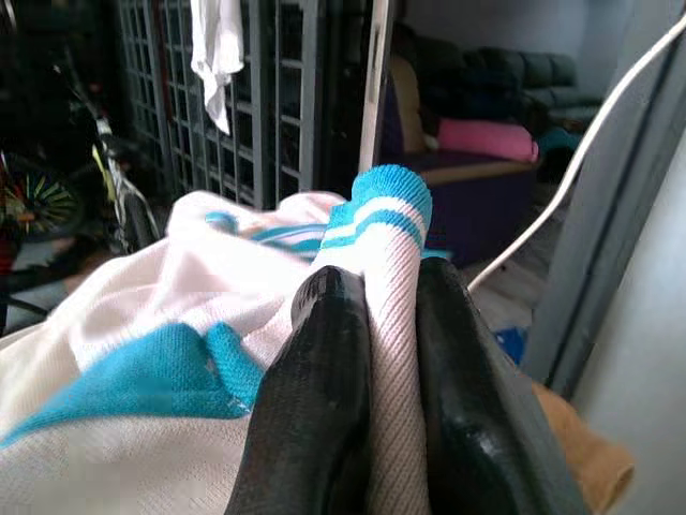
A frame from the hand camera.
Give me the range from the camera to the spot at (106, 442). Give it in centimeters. That's 8.2 centimeters.
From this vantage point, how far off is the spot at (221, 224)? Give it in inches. I'd say 7.2 inches.
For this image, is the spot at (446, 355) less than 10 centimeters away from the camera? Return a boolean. true
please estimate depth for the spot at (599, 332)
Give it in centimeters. 62.6 centimeters.
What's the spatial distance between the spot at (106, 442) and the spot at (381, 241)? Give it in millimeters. Just about 64 millimeters.
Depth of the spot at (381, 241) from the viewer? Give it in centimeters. Close to 8.2 centimeters.
